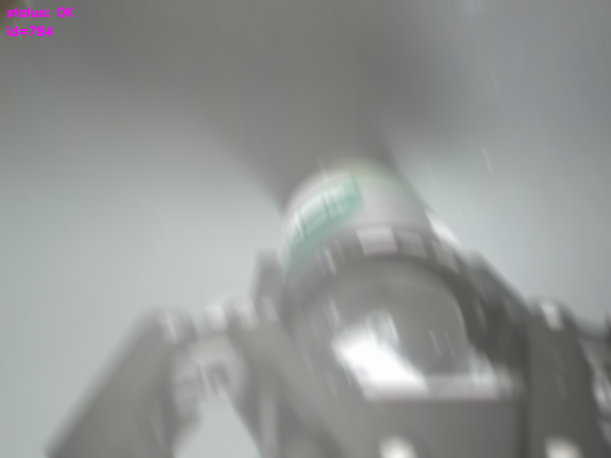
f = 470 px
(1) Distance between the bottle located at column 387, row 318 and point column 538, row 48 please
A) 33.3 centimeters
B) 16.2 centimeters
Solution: B)
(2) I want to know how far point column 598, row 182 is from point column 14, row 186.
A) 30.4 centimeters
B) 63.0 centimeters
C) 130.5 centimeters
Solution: A)
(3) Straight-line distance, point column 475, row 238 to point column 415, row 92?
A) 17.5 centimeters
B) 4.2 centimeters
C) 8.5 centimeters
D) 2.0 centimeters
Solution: C)
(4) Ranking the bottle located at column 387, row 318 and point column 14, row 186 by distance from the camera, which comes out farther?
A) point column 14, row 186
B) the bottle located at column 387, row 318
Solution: A)
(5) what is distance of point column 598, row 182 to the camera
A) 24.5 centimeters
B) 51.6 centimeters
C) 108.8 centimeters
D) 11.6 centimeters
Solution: A)
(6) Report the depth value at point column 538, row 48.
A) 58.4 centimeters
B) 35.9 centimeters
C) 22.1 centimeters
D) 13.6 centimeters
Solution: C)
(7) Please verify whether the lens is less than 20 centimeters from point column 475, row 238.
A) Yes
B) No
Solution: B)
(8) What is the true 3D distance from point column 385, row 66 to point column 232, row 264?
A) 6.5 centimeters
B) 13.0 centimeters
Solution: B)
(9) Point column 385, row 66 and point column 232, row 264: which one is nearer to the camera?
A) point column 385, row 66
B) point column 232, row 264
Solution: A)
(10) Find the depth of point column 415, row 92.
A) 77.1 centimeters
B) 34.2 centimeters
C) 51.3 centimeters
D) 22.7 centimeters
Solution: D)
